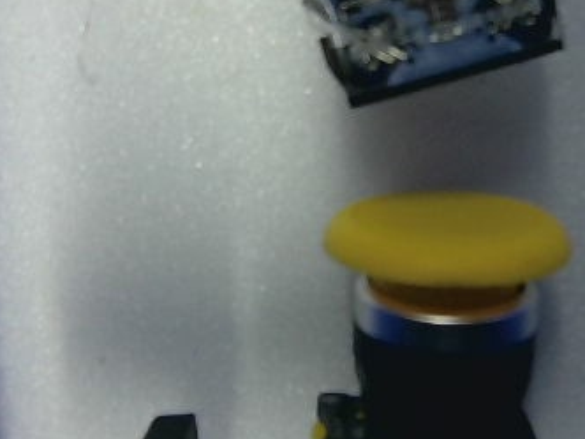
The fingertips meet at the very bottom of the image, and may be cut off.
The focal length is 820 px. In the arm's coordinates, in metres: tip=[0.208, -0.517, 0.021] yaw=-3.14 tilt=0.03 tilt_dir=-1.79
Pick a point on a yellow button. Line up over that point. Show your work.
Yellow button: pixel (406, 238)
Going straight down, the gripper lands at: (455, 430)
Offset right in the image ≈ -0.009 m
Offset up in the image ≈ 0.043 m
Image right, in the arm's axes = (cos(yaw), sin(yaw)) = (cos(-3.14), sin(-3.14)) = (-1.000, -0.002)
Image up, in the arm's axes = (-sin(yaw), cos(yaw)) = (0.002, -1.000)
Move = offset right × image right + offset up × image up = -0.009 × (-1.000, -0.002) + 0.043 × (0.002, -1.000) = (0.009, -0.043) m
Target = tip + move = (0.208, -0.517) + (0.009, -0.043) = (0.217, -0.560) m
Length of the move = √(0.009² + (-0.043)²) = 0.044 m
Lined up already (within 0.02 m)? 0.044 ≥ 0.02, so no
